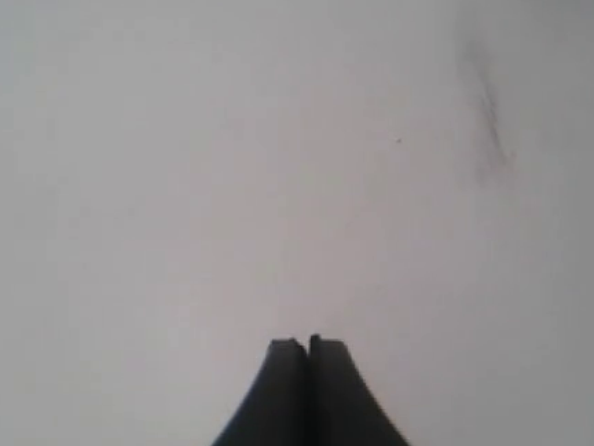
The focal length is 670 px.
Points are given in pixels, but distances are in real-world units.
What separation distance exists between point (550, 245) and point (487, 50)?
0.125 metres

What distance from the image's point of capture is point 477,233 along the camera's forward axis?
1.294 ft

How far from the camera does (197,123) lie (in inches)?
17.40

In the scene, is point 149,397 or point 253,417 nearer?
point 253,417

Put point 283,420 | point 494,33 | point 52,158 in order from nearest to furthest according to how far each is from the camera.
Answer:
point 283,420 < point 494,33 < point 52,158

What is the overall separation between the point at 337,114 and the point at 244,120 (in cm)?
6.1

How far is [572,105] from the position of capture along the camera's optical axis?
1.305ft

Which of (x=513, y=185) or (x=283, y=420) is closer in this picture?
(x=283, y=420)

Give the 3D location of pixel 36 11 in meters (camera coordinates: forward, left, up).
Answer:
(0.484, 0.186, 0.151)

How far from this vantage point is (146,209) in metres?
0.437

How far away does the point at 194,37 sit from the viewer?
45.5 cm

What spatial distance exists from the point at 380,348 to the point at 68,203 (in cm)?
22.4

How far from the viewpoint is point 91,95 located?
0.462m

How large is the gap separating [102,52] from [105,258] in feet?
0.470

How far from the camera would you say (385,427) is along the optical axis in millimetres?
88

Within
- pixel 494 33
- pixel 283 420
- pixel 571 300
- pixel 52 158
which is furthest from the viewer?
pixel 52 158

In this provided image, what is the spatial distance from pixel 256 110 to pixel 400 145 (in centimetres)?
9.6

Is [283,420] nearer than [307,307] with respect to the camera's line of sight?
Yes

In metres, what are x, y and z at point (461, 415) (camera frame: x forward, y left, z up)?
(0.377, -0.090, -0.105)

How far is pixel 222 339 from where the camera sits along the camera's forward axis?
0.411 meters

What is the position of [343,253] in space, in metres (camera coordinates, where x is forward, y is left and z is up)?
(0.407, -0.028, -0.019)

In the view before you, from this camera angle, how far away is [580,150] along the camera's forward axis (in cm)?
39.2

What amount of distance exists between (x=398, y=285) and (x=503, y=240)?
2.59 inches
